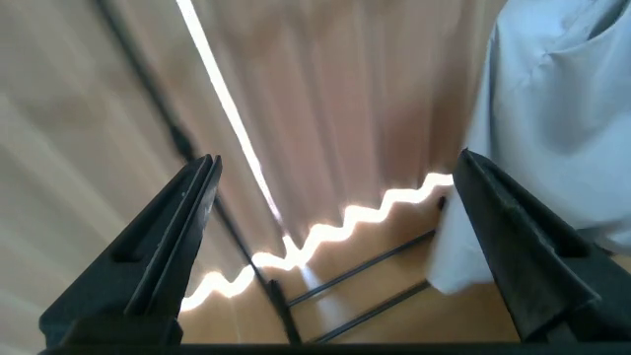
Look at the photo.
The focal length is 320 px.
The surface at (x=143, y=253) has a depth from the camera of 0.126 metres.
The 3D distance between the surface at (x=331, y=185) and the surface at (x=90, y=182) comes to 0.697 metres.
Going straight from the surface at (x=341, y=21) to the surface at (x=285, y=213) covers 0.626 metres.
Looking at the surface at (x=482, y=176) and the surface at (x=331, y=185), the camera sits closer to the surface at (x=482, y=176).
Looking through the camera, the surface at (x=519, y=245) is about 0.134 metres away.
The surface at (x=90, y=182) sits 0.776 metres from the camera.
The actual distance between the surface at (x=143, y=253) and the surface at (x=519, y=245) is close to 0.155 metres.
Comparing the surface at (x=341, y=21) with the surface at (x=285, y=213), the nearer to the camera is the surface at (x=341, y=21).
